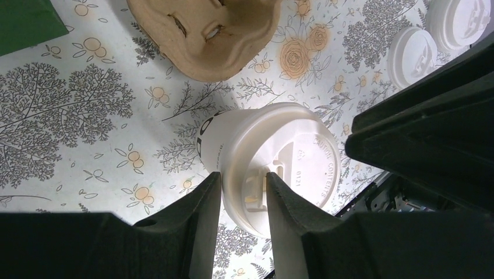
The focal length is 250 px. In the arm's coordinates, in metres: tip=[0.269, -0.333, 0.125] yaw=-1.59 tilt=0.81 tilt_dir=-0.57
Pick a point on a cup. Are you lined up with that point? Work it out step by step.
Cup: at (275, 139)
Going straight down, the gripper lands at: (244, 173)
Error right in the image: about 0.014 m
Error up in the image: about 0.021 m
Image right, in the arm's axes = (cos(yaw), sin(yaw)) = (cos(-1.59), sin(-1.59)) = (-0.019, -1.000)
Image up, in the arm's axes = (-sin(yaw), cos(yaw)) = (1.000, -0.019)
Move = error right * image right + error up * image up = 0.014 * (-0.019, -1.000) + 0.021 * (1.000, -0.019) = (0.021, -0.014) m
Goal = tip + move = (0.269, -0.333) + (0.021, -0.014) = (0.290, -0.347) m
Length of the move = sqrt(0.021^2 + (-0.014)^2) = 0.025 m
Lined up (within 0.02 m)? 0.025 >= 0.02, so no
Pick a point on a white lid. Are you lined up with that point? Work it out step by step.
White lid: at (297, 154)
Going straight down, the gripper lands at: (244, 173)
Error right in the image: about 0.031 m
Error up in the image: about 0.011 m
Image right, in the arm's axes = (cos(yaw), sin(yaw)) = (cos(-1.59), sin(-1.59)) = (-0.019, -1.000)
Image up, in the arm's axes = (-sin(yaw), cos(yaw)) = (1.000, -0.019)
Move = error right * image right + error up * image up = 0.031 * (-0.019, -1.000) + 0.011 * (1.000, -0.019) = (0.010, -0.031) m
Goal = tip + move = (0.269, -0.333) + (0.010, -0.031) = (0.279, -0.364) m
Length of the move = sqrt(0.010^2 + (-0.031)^2) = 0.033 m
Lined up (within 0.02 m)? 0.033 >= 0.02, so no
